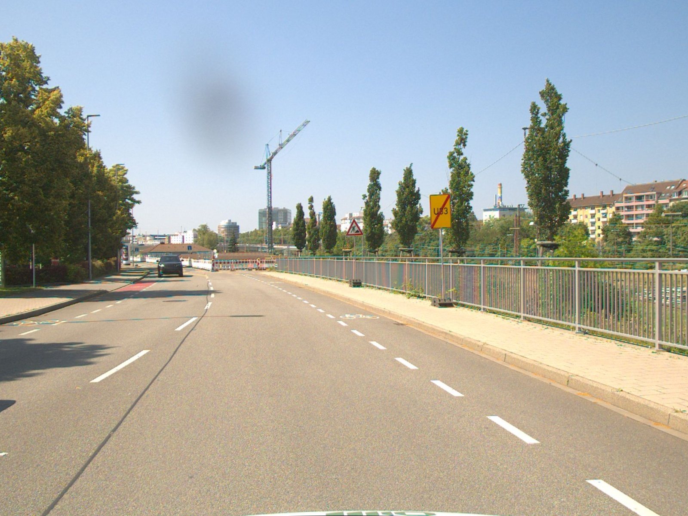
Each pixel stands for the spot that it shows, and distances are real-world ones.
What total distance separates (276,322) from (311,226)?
42.6m

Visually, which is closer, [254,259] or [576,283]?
[576,283]

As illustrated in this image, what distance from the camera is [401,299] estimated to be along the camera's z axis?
2242 centimetres

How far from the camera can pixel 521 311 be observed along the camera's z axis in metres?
15.4

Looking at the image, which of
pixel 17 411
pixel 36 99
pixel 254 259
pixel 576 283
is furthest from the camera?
pixel 254 259

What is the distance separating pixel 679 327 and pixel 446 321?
5766 millimetres

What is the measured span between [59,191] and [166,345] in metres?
18.3

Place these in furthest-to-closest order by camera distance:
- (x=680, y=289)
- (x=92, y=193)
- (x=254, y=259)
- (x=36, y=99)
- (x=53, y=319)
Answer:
(x=254, y=259) > (x=92, y=193) > (x=36, y=99) > (x=53, y=319) > (x=680, y=289)

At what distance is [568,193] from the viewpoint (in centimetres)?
1708

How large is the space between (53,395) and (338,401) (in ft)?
10.6

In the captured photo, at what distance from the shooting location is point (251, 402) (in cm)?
726

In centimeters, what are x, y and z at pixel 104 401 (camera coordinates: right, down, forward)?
(-255, 146, 741)

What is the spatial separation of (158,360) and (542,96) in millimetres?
11534

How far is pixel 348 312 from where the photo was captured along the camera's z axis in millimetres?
19047

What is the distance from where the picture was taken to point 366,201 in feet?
104

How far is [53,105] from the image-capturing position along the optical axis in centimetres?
2642

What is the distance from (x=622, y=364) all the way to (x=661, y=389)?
5.19ft

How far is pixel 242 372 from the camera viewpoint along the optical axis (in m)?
9.14

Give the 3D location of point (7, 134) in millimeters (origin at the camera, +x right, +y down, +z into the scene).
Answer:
(-12569, -4412, 25933)

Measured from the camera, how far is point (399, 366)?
32.1ft

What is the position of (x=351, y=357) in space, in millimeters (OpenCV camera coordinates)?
(113, 1453, 10593)

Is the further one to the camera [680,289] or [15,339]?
[15,339]
